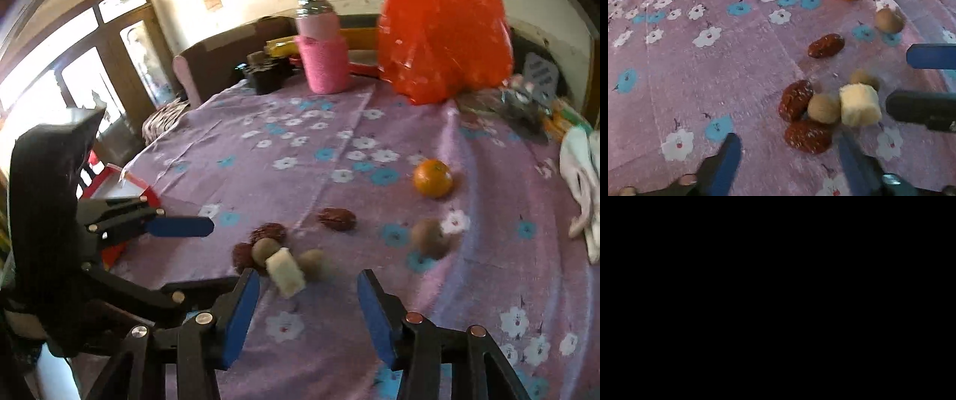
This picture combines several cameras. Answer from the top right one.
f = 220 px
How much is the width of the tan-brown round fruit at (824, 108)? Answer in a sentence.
The breadth of the tan-brown round fruit at (824, 108) is about 2.0 cm.
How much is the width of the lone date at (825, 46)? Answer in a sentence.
From the image, the width of the lone date at (825, 46) is estimated at 1.8 cm.
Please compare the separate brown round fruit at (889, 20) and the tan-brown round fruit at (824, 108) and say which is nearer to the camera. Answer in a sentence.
Of the separate brown round fruit at (889, 20) and the tan-brown round fruit at (824, 108), the shallower in depth is the tan-brown round fruit.
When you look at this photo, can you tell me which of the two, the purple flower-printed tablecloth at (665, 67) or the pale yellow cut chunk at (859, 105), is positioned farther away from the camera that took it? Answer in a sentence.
Seen from the camera, of the purple flower-printed tablecloth at (665, 67) and the pale yellow cut chunk at (859, 105) the further one is the purple flower-printed tablecloth.
